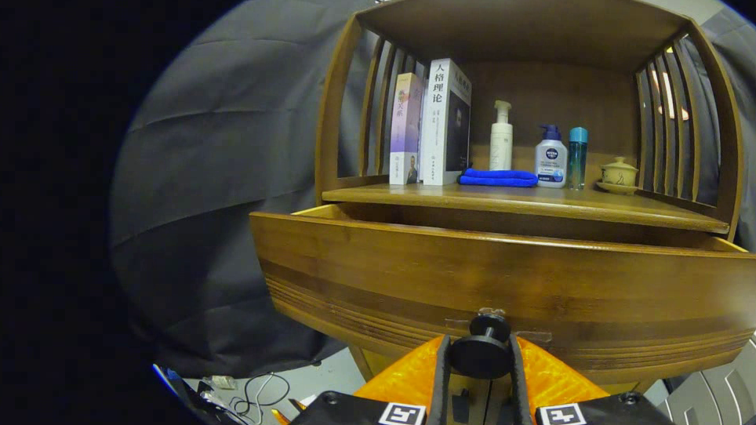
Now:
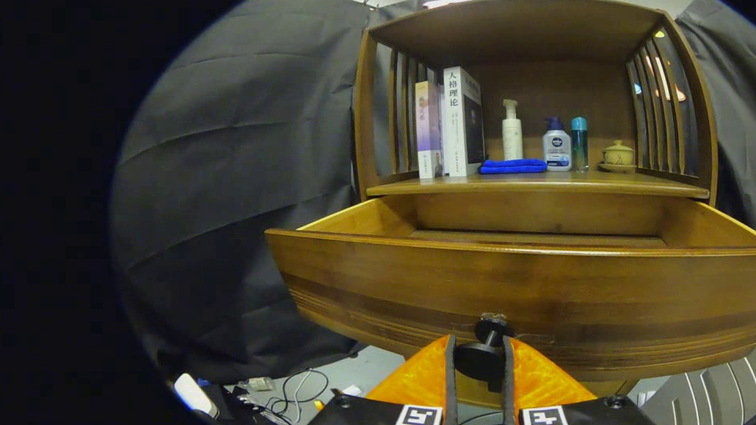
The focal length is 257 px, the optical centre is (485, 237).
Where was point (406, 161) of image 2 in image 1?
[377, 162]
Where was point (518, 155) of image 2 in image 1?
[506, 166]
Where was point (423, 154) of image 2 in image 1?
[395, 155]
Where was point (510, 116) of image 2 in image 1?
[502, 120]
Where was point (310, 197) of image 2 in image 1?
[281, 193]
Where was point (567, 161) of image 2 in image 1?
[561, 177]
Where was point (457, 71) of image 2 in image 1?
[446, 64]
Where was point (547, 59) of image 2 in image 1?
[551, 62]
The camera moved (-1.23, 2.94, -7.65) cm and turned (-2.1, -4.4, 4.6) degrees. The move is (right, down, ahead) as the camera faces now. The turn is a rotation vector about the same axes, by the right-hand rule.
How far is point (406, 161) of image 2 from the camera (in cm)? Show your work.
Match in image 1: (377, 162)
Lens distortion: too large to triangulate
Estimated depth ≈ 52.5 cm
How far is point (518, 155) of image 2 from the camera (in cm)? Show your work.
Match in image 1: (506, 166)
Lens distortion: too large to triangulate
Estimated depth ≈ 56.7 cm
